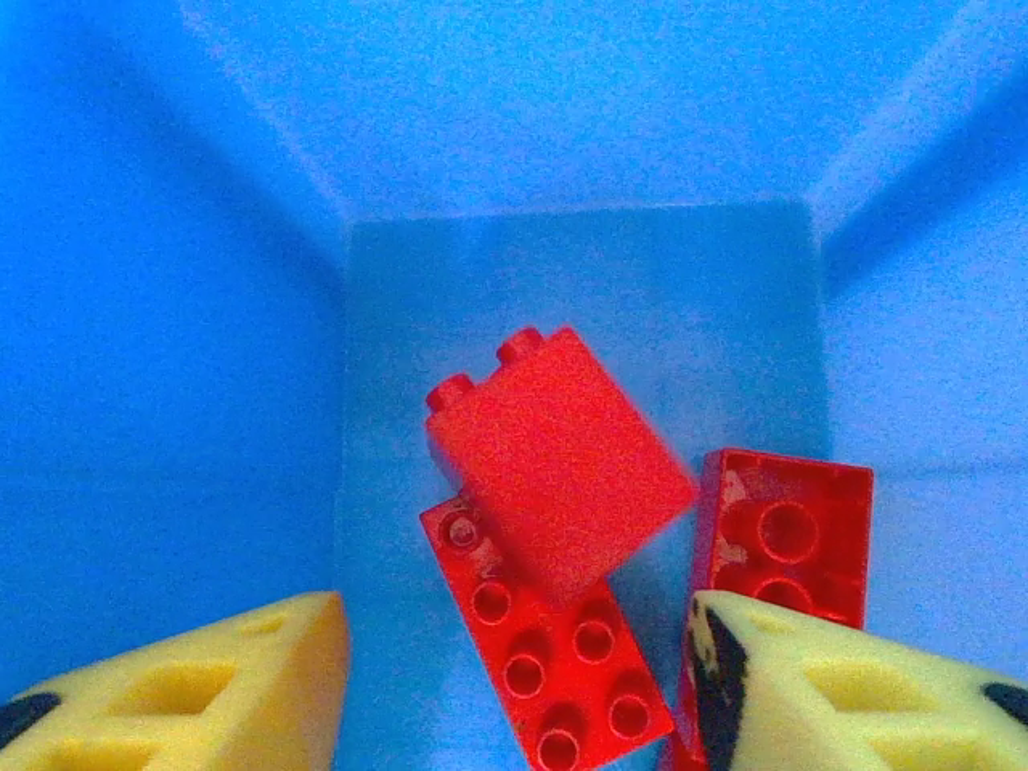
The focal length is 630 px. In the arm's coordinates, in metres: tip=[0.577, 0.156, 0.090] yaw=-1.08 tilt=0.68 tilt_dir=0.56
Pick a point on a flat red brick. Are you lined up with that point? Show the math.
Flat red brick: at (554, 675)
Spot straight below the gripper: (526, 596)
Gap right in the image ≈ 0.006 m
Gap up in the image ≈ -0.017 m
Image right, in the arm's axes = (cos(yaw), sin(yaw)) = (cos(-1.08), sin(-1.08)) = (0.471, -0.882)
Image up, in the arm's axes = (-sin(yaw), cos(yaw)) = (0.882, 0.471)
Move = gap right × image right + gap up × image up = 0.006 × (0.471, -0.882) + (-0.017) × (0.882, 0.471) = (-0.012, -0.013) m
Target = tip + move = (0.577, 0.156) + (-0.012, -0.013) = (0.565, 0.143) m
Distance to move = √((-0.012)² + (-0.013)²) = 0.018 m
Lined up (within 0.02 m)? 0.018 < 0.02, so yes
